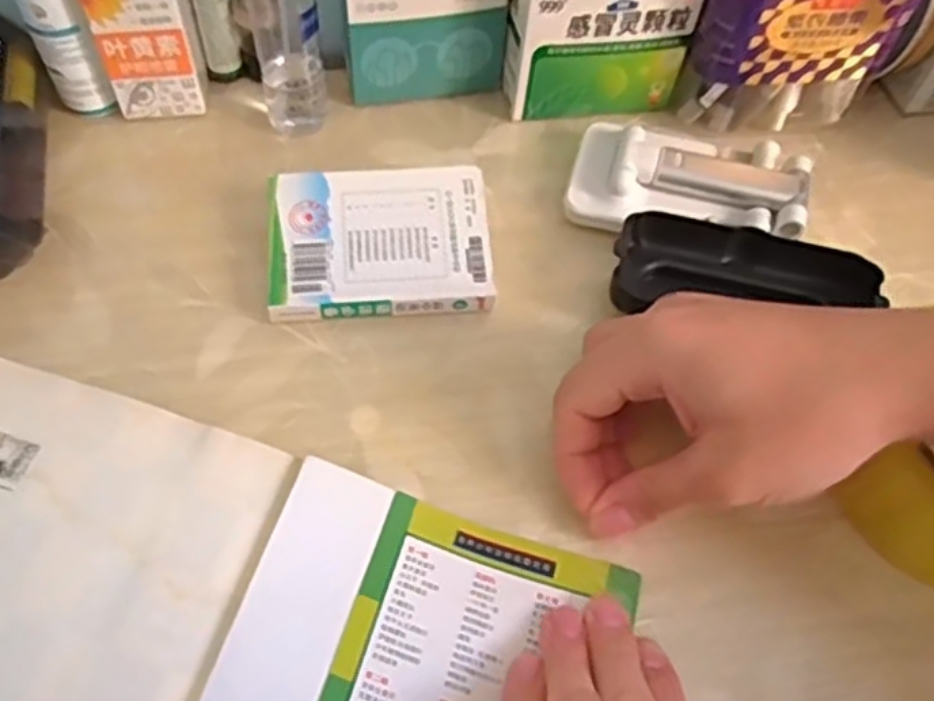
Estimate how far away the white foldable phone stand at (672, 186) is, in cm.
38.8
